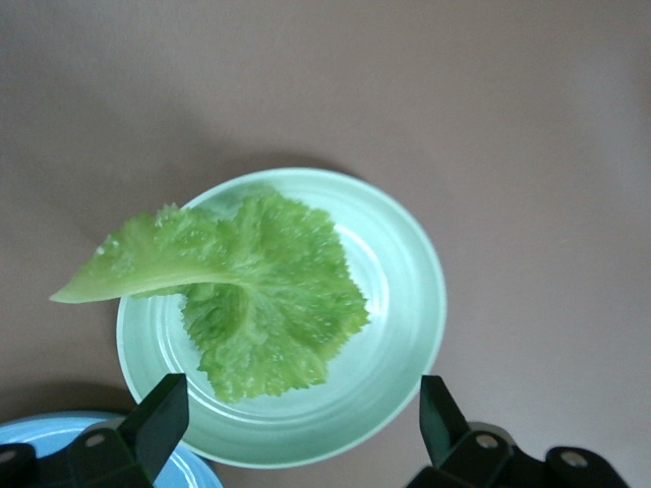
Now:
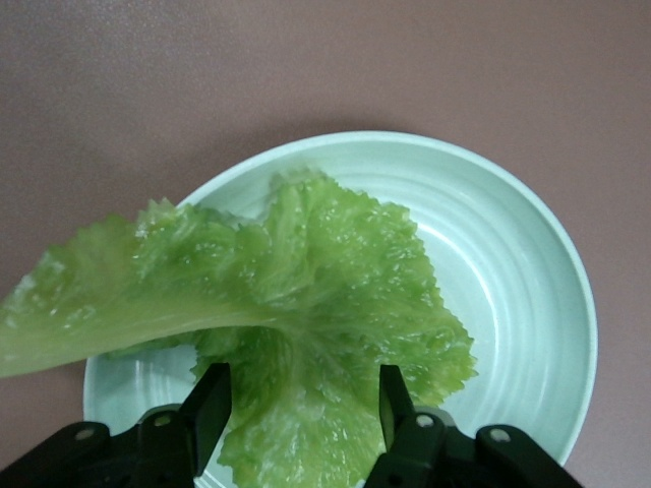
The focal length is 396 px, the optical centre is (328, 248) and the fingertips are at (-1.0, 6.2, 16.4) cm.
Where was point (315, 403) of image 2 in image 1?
[261, 332]
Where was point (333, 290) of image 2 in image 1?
[276, 263]
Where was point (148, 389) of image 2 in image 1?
[153, 322]
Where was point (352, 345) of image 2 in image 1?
[287, 299]
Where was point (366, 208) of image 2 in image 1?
[301, 212]
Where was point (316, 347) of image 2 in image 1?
[264, 298]
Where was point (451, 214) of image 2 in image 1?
[357, 218]
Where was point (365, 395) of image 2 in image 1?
[295, 332]
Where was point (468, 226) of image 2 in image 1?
[368, 226]
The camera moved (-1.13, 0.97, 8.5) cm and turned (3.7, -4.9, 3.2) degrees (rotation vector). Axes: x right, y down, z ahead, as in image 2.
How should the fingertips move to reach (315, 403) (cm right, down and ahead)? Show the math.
Same point in image 1: (261, 332)
Lens distortion: small
Without the rotation = (261, 332) rotated by (-3.7, 4.9, -3.2) degrees = (300, 361)
Shift in y = 361 - 403 = -42 px
Pixels from centre = 361 - 248 = 113 px
Depth = (focal length * move down - pixels from centre * move ahead) / shift = (396 * 0.97 - 113 * 8.5) / (-42) = (384.12 - 960.5) / (-42) = -576.38 / (-42) = 13.7 cm
Right of the camera = (x - centre x) * depth / focal length = (315 - 328) * 13.7 / 396 = -0.4 cm
Down from the camera = (y - centre y) * depth / focal length = (403 - 248) * 13.7 / 396 = 5.4 cm
Offset = (right, down, depth) - fingertips = (-0.4, 5.4, 13.7) - (-1.0, 6.2, 16.4) = (0.6, -0.8, -2.7) cm
Would closing now pinch that exact spot? maybe
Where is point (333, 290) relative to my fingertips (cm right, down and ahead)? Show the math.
Same point in image 1: (276, 263)
Lens distortion: small
Without the rotation = (276, 263) rotated by (-3.7, 4.9, -3.2) degrees = (312, 290)
Shift in x = 312 - 333 = -21 px
Pixels from centre = 312 - 328 = -16 px
Depth = (focal length * move right - pixels from centre * move ahead) / shift = (396 * (-1.13) - (-16) * 8.5) / (-21) = (-447.48 - (-136)) / (-21) = -311.48 / (-21) = 14.8 cm
Right of the camera = (x - centre x) * depth / focal length = (333 - 328) * 14.8 / 396 = 0.2 cm
Down from the camera = (y - centre y) * depth / focal length = (290 - 248) * 14.8 / 396 = 1.6 cm
Offset = (right, down, depth) - fingertips = (0.2, 1.6, 14.8) - (-1.0, 6.2, 16.4) = (1.2, -4.6, -1.6) cm
Would closing now pinch that exact spot? no
